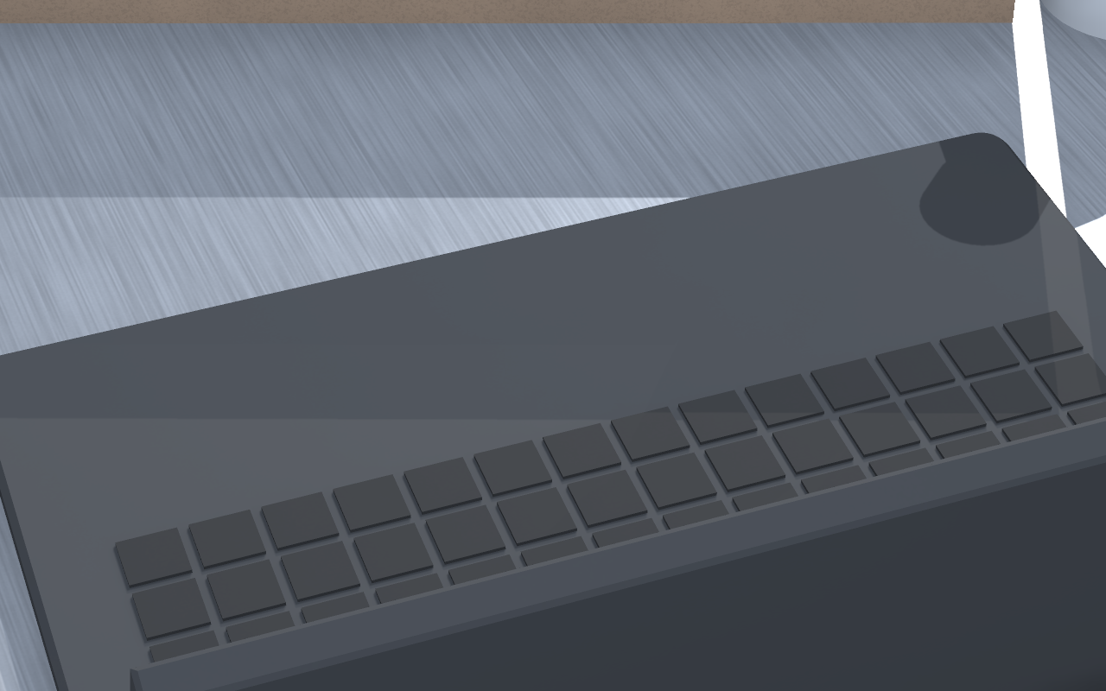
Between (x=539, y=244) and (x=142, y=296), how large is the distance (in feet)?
0.375

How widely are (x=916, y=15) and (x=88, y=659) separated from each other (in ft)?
1.196

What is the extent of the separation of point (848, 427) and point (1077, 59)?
8.04 inches

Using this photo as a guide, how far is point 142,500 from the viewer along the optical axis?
729 millimetres

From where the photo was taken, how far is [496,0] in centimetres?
90.6

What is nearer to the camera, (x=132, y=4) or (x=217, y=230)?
(x=217, y=230)

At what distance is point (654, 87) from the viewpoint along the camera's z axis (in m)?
0.884

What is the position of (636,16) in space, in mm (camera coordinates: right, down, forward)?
(27, -105, 909)

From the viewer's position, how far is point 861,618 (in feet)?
1.768

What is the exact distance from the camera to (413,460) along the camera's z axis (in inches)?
29.10

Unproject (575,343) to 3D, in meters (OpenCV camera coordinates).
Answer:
(0.006, -0.001, 0.774)

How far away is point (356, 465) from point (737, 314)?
0.118m

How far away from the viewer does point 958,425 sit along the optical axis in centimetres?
74.5

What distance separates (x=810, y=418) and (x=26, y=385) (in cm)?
21.0

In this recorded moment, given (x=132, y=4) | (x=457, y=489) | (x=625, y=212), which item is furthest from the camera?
(x=132, y=4)

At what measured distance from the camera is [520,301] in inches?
31.00

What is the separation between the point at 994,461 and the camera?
489mm

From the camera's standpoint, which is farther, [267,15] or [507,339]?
[267,15]

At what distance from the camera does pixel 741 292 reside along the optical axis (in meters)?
0.789

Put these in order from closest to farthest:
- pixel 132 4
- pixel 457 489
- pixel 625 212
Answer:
pixel 457 489 → pixel 625 212 → pixel 132 4

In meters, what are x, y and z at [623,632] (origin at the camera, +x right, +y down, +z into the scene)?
(0.012, 0.050, 0.496)

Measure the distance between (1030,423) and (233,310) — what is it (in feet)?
0.719

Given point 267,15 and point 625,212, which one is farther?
point 267,15
